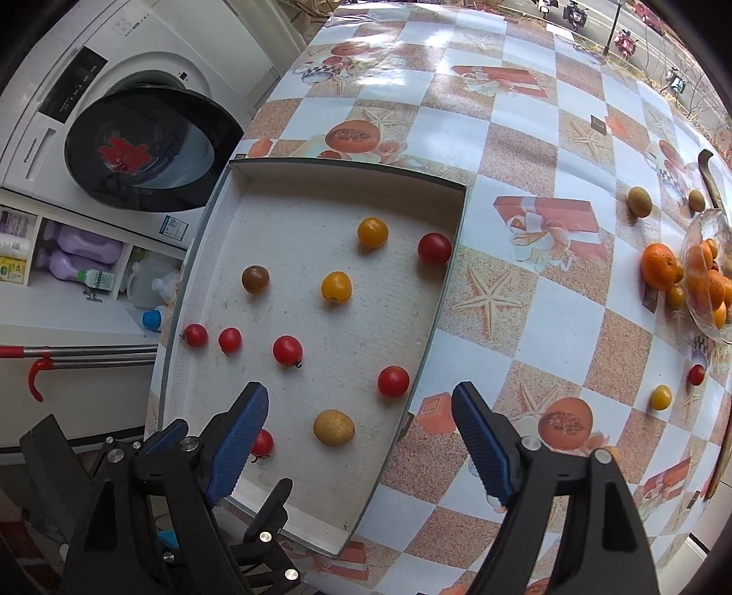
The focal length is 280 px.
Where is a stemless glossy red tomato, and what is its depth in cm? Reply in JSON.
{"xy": [392, 383], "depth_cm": 17.7}
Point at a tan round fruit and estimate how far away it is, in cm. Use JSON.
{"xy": [334, 428], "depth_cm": 17.6}
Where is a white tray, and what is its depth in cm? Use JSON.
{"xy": [291, 218], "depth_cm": 22.6}
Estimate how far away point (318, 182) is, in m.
0.219
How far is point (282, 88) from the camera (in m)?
0.256
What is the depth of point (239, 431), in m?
0.085
